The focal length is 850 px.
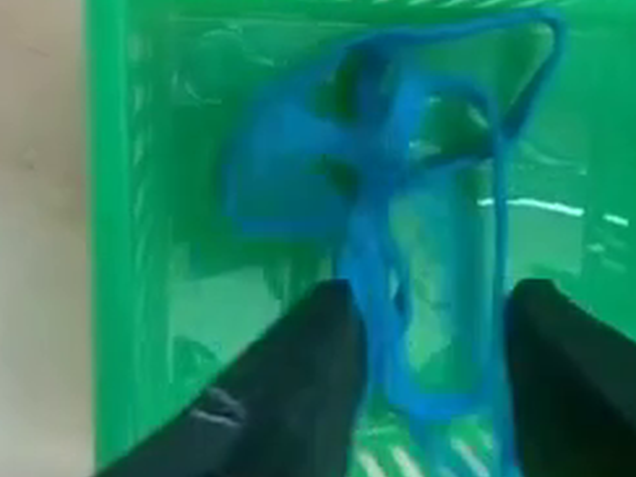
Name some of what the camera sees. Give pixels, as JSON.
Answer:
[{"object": "blue band", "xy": [368, 162]}]

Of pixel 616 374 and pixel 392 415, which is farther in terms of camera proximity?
pixel 392 415

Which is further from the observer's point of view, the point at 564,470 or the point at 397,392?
the point at 397,392

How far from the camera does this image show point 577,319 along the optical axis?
92mm

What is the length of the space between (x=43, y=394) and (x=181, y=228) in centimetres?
4.0

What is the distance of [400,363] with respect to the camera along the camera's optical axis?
0.595ft

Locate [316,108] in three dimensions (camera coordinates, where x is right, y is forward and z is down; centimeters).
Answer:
(0.0, 16.6, -2.6)

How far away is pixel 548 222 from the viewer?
187 millimetres

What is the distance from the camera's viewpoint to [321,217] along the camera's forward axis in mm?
171

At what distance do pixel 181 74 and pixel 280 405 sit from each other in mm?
98

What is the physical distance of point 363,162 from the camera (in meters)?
0.170

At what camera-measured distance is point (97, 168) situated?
0.103 meters

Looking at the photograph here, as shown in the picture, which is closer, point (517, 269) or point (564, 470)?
point (564, 470)

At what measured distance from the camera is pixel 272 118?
16.4cm

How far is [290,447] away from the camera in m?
0.066

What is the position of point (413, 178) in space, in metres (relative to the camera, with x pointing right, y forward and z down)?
(0.020, 0.175, -0.013)

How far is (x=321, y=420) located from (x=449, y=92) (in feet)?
0.369
